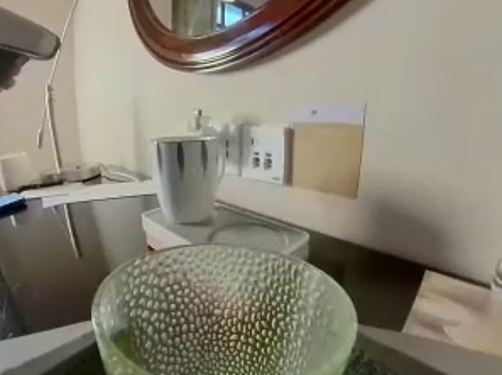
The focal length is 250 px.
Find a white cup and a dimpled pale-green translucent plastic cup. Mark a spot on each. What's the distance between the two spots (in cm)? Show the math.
White cup: pixel (188, 164), depth ≈ 25.3 cm
Dimpled pale-green translucent plastic cup: pixel (227, 345), depth ≈ 9.8 cm
Gap in the image plane ≈ 10.3 cm
Depth gap = 25.3 − 9.8 = 15.5 cm
Total distance = √(gap in the image plane² + depth gap²) = √(10.3² + 15.5²) = 18.6 cm
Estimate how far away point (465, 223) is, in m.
0.213
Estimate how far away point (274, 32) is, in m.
0.312
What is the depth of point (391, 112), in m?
0.253
